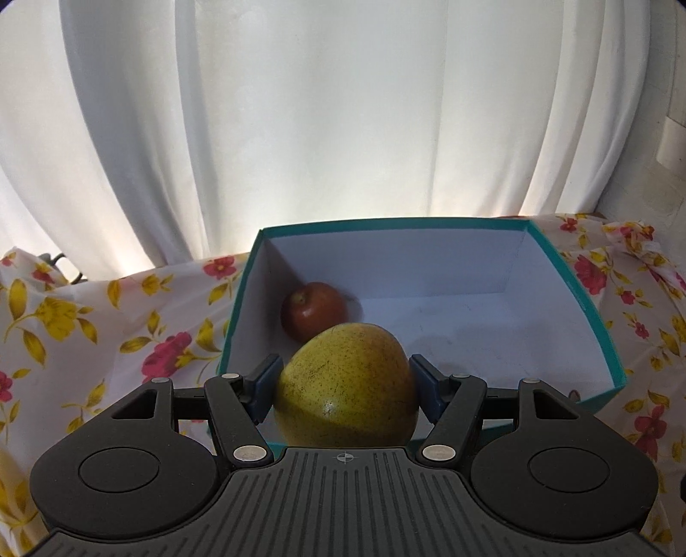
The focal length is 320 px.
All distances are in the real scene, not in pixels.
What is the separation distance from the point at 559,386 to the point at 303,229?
0.29m

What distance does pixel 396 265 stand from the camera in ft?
1.11

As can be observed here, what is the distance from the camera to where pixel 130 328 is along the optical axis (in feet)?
1.14

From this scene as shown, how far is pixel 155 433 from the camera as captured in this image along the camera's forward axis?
0.06m

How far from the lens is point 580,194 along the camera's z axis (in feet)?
1.61

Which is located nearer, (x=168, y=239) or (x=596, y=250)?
(x=168, y=239)

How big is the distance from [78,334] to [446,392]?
407 mm

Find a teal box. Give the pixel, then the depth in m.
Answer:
(597, 326), 0.198 m

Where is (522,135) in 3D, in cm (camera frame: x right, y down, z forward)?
(25.3, -21.1, 37.3)

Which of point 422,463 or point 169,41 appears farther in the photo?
point 169,41

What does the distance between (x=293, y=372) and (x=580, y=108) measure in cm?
52.6

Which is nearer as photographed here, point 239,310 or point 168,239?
point 239,310

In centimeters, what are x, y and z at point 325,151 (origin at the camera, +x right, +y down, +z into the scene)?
(-2.2, -15.7, 36.0)

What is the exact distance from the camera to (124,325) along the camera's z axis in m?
0.34

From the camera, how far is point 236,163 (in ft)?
1.11

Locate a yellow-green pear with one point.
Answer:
(346, 385)

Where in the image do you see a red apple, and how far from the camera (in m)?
(313, 309), 0.308 m

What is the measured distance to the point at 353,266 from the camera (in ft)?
1.11

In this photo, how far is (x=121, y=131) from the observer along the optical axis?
0.854ft

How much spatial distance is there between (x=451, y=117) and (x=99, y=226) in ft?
1.65
